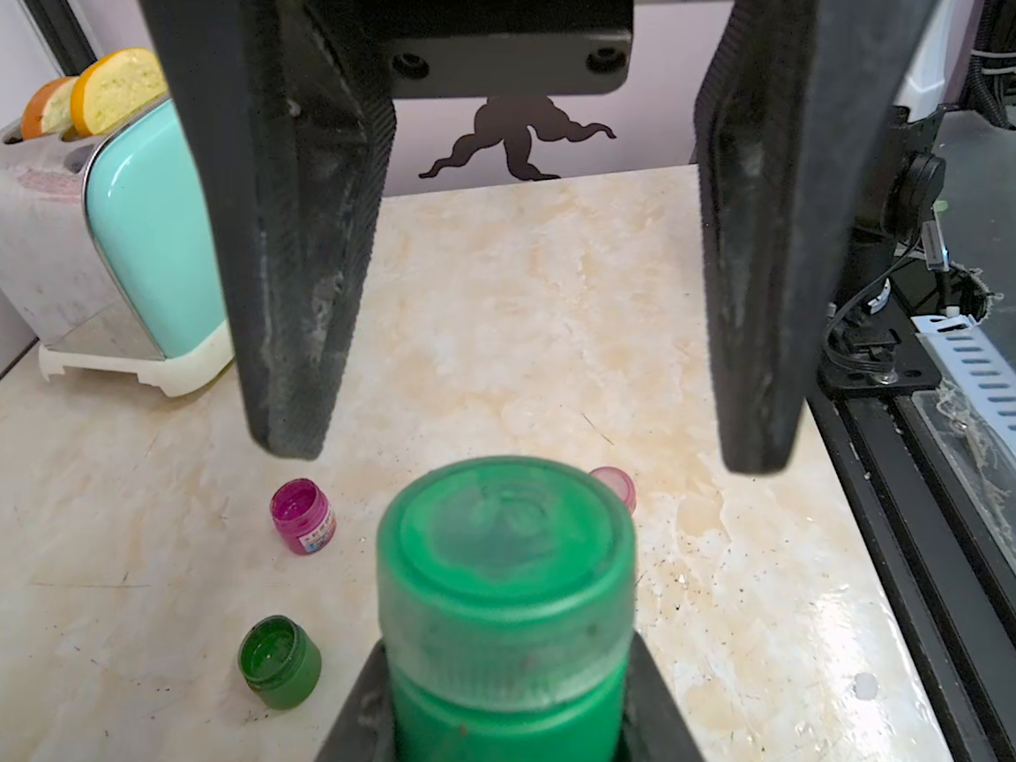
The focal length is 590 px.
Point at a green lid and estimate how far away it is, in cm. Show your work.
Pixel: (505, 553)
Opposite edges: (378, 584), (633, 584)
Apparent size = 633 - 378 = 255 px
Actual size ~ 3.0 cm
Distance = focal length * actual size / apparent size = 590 * 3.0 / 255 = 6.9 cm
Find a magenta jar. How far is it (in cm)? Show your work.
Pixel: (302, 513)
Opposite edges: (283, 486), (323, 546)
Apparent size = sqrt((323 - 283)**2 + (546 - 486)**2) = 72 px
Actual size ~ 4.3 cm
Distance = focal length * actual size / apparent size = 590 * 4.3 / 72 = 35.2 cm
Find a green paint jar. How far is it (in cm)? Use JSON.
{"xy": [505, 743], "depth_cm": 6.6}
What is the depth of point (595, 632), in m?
0.065
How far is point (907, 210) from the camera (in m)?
0.350
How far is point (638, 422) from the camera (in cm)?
41.2
